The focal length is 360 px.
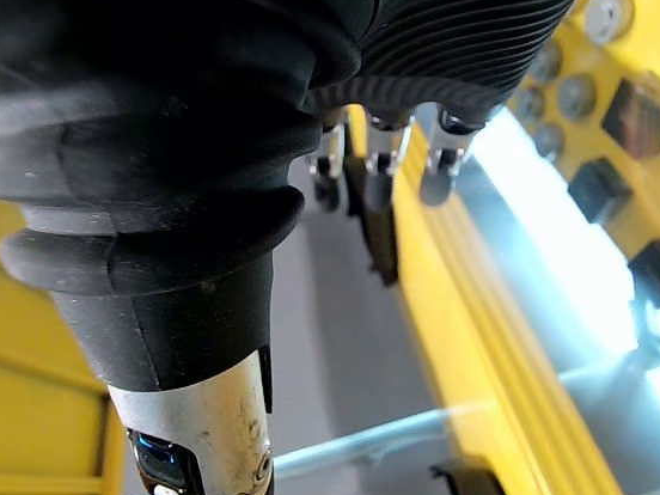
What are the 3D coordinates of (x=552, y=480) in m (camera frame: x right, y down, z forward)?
(0.174, 0.181, 0.277)

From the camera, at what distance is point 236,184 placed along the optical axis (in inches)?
2.39

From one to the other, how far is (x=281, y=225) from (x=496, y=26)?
0.069 m

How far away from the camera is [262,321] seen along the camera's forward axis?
82mm

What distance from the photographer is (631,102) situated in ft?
1.976

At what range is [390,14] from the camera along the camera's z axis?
0.076 m

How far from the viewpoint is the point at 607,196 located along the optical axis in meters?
0.700

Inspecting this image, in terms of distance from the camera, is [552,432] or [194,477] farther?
[552,432]

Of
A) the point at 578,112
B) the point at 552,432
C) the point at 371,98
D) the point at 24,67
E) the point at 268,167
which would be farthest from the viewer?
the point at 578,112

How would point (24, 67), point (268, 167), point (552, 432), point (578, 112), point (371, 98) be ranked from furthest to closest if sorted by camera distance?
point (578, 112) → point (552, 432) → point (371, 98) → point (268, 167) → point (24, 67)

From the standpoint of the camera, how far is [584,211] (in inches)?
30.30

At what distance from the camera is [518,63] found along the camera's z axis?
9.5 centimetres

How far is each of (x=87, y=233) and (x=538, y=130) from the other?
1.004 m

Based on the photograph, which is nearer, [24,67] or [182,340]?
[24,67]

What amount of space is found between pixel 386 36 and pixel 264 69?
38 millimetres

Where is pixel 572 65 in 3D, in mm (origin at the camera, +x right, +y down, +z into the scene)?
(485, -364, 717)

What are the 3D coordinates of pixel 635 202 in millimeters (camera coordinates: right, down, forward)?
(572, -84, 668)

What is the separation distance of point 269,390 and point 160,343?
39 mm

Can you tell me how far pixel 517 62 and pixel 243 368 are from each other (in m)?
0.103

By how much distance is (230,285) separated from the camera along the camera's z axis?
0.221 feet

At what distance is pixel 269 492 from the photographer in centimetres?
11.3

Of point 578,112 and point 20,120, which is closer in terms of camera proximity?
point 20,120

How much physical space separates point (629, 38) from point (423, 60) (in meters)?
0.737
